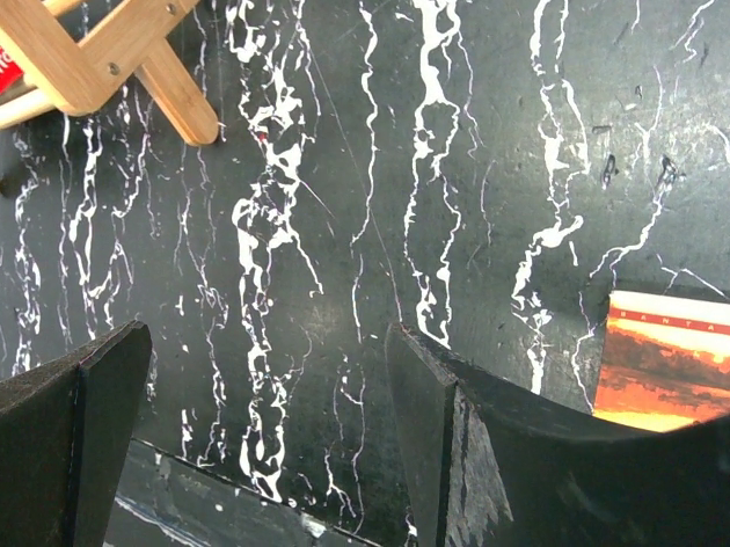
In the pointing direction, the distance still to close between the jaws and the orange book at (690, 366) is 0.5 inches.
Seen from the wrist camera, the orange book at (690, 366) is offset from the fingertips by 6.6 inches to the right.
